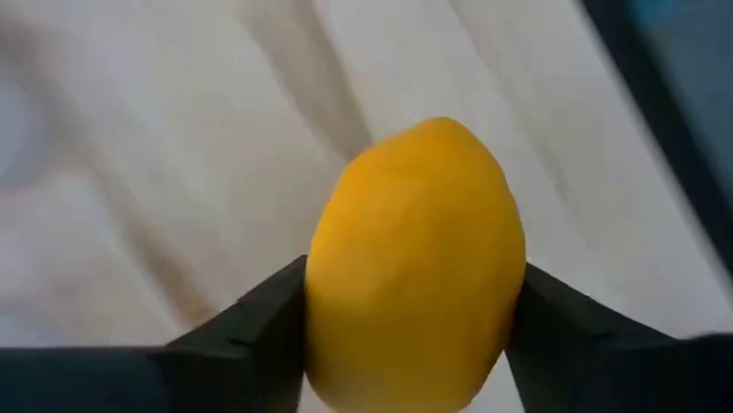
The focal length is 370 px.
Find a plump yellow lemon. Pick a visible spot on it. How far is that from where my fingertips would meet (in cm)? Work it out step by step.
Where the fingertips would meet: at (403, 274), depth ≈ 11.0 cm
Plump yellow lemon: at (416, 269), depth ≈ 7.5 cm
Ahead = object depth - fingertip depth = 7.5 - 11.0 = -3.5 cm
Right of the fingertips ≈ -0.1 cm
Down from the fingertips ≈ -0.7 cm
Straight-line distance = sqrt(ahead^2 + right^2 + down^2) = sqrt((-3.5)^2 + (-0.1)^2 + (-0.7)^2) = 3.6 cm
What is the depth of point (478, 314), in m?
0.079
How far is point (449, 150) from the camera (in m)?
0.083
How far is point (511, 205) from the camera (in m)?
0.085
